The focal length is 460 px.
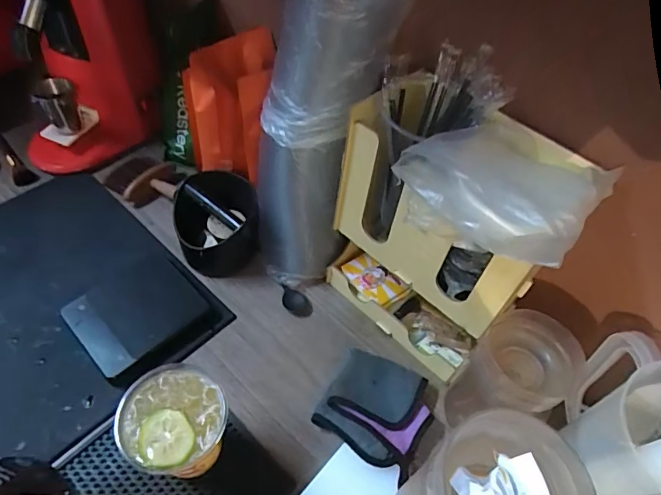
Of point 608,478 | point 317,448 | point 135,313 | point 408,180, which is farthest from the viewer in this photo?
point 135,313

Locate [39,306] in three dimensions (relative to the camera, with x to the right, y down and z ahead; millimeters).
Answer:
(-380, 78, 602)

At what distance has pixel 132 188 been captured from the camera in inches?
28.60

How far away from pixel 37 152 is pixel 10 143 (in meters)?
0.11

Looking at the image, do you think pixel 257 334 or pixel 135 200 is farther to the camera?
pixel 135 200

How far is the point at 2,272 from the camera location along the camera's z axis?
640mm

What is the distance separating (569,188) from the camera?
35.5 cm

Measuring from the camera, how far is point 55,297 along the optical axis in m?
0.61

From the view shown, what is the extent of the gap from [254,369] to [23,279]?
0.34 meters

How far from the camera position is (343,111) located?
49.4cm

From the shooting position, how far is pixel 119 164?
0.76 metres

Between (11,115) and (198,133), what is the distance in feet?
1.28

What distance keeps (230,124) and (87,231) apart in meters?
0.27

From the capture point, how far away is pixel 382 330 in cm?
62.9

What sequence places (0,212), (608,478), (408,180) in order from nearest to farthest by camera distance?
(408,180), (608,478), (0,212)

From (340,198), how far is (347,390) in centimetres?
23.1

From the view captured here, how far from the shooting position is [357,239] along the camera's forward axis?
1.847ft

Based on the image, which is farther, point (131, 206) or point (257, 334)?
point (131, 206)

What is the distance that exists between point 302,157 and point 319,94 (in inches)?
2.99

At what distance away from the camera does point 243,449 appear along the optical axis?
519 millimetres

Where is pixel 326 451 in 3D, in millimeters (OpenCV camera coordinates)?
(-5, 230, 518)

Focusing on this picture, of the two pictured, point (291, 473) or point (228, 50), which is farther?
point (228, 50)

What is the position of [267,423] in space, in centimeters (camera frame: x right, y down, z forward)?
(-7.4, 20.8, 54.3)
